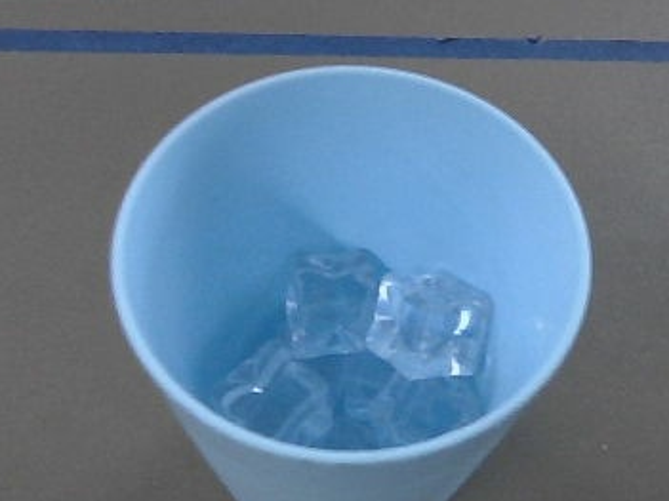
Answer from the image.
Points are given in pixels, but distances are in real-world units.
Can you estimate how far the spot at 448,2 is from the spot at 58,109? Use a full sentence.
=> The straight-line distance between the spot at 58,109 and the spot at 448,2 is 132mm.
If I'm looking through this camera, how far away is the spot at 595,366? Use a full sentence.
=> The spot at 595,366 lies at roughly 228mm from the camera.
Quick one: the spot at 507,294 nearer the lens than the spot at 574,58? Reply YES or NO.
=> YES.
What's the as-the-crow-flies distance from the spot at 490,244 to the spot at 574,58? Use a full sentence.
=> The distance of the spot at 490,244 from the spot at 574,58 is about 141mm.
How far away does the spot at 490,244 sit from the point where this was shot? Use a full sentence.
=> The distance from the camera to the spot at 490,244 is 176mm.
